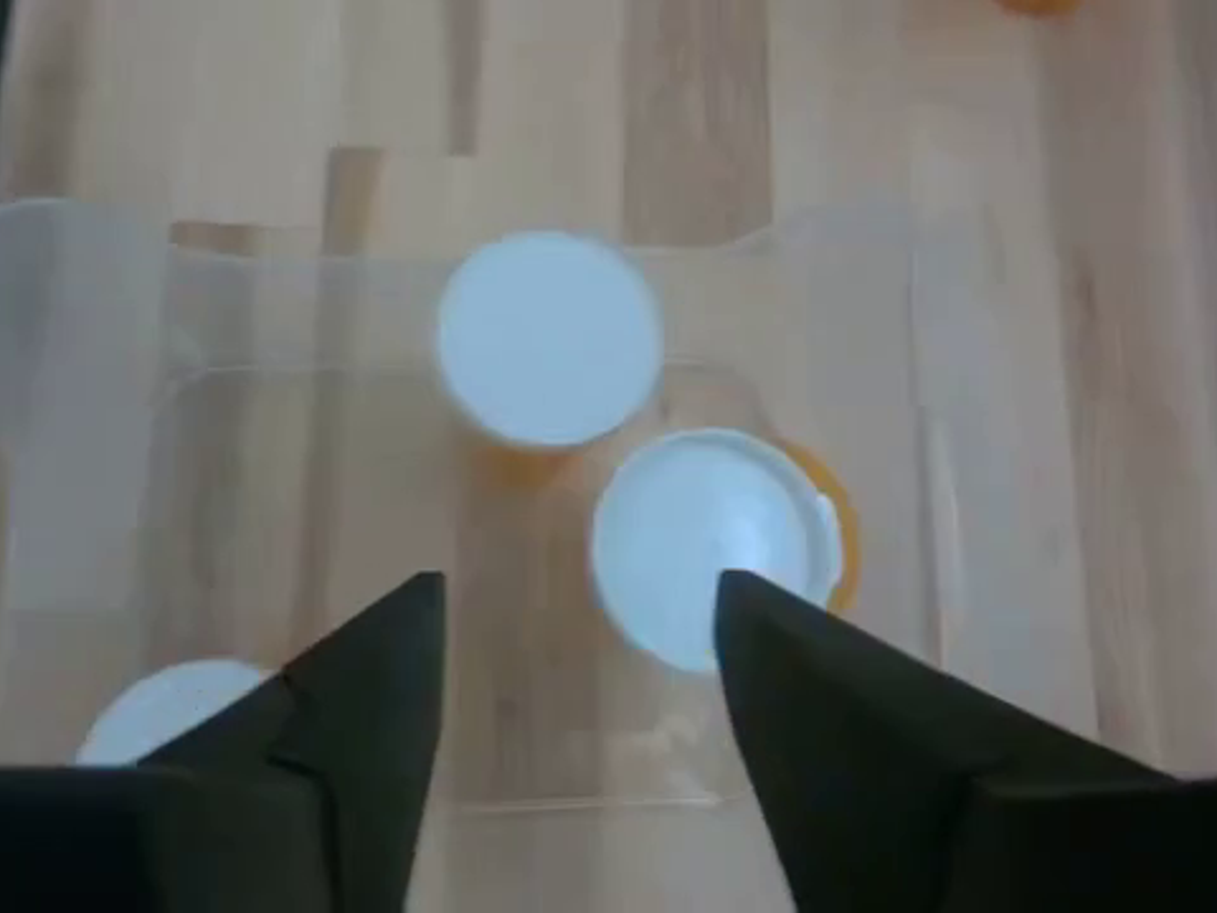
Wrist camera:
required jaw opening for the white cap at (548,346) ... 0.044m.
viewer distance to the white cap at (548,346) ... 0.161m.
